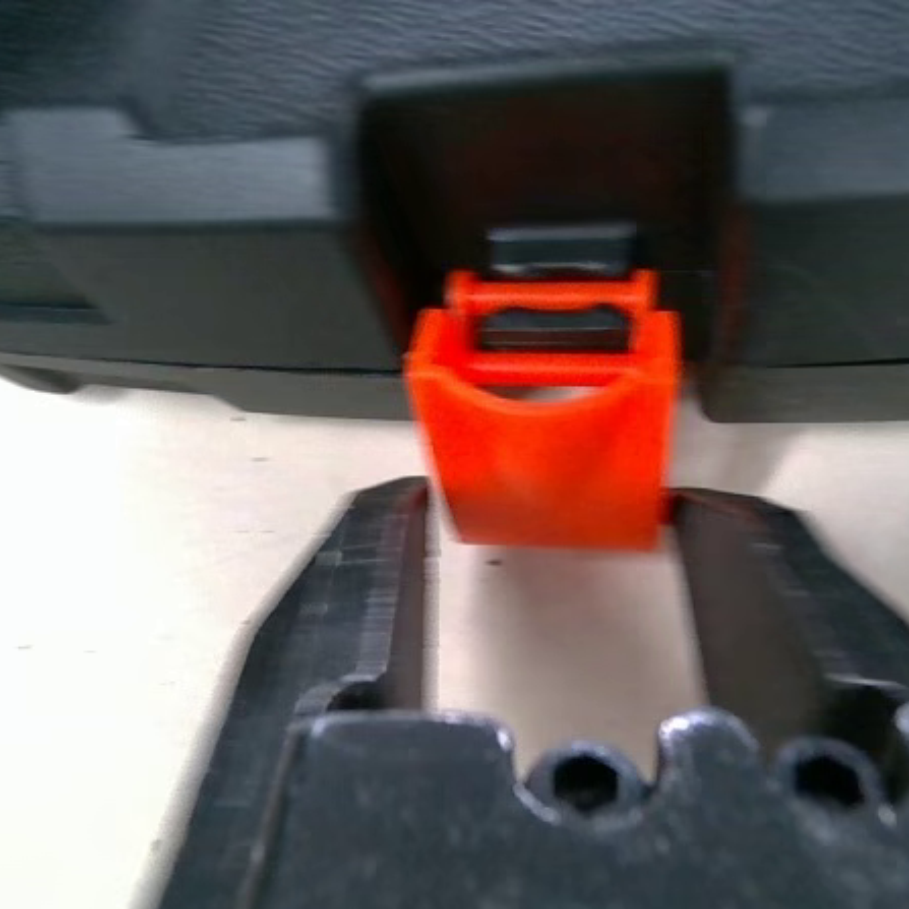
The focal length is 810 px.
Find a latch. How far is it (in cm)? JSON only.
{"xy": [550, 438], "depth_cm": 8.9}
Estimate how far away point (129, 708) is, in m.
0.129
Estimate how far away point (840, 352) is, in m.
0.089
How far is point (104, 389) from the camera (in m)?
0.143
